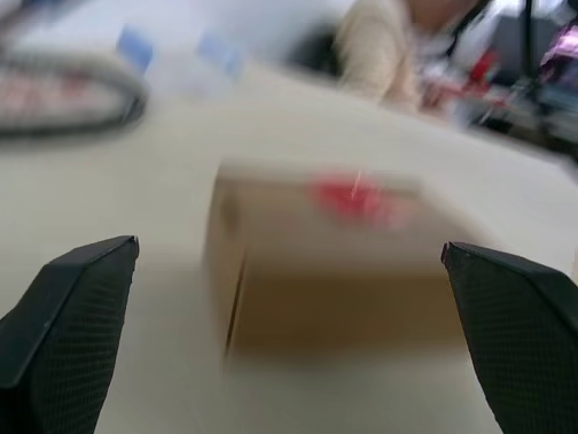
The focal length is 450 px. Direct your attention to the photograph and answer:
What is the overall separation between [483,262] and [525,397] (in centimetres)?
2.6

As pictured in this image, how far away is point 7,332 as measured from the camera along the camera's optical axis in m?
0.06

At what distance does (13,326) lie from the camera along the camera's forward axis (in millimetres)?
59

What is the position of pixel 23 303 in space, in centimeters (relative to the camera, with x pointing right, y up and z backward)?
(-3.9, -1.3, -6.4)

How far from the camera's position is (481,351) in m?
0.09

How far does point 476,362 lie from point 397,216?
0.16 m

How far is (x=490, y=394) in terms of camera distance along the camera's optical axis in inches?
3.36

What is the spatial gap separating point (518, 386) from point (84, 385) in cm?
7.1

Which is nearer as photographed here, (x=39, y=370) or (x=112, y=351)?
(x=39, y=370)

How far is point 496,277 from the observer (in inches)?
3.33

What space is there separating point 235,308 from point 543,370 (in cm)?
13.1

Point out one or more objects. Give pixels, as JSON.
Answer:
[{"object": "box", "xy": [337, 260]}, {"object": "person", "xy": [400, 30]}]

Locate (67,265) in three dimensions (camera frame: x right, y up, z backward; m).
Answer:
(-0.036, -0.008, -0.071)

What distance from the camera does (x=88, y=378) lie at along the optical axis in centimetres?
7.1

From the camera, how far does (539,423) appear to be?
0.07m

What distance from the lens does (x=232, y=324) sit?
7.43 inches
